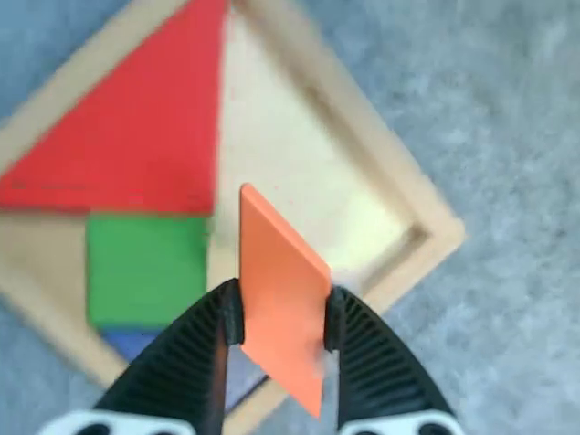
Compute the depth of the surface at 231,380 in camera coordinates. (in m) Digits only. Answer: 0.146
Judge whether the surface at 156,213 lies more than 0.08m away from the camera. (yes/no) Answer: yes
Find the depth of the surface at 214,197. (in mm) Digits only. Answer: 130
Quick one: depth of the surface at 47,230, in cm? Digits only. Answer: 12.7
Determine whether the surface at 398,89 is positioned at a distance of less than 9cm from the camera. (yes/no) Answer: no
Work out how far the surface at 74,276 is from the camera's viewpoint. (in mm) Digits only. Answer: 130
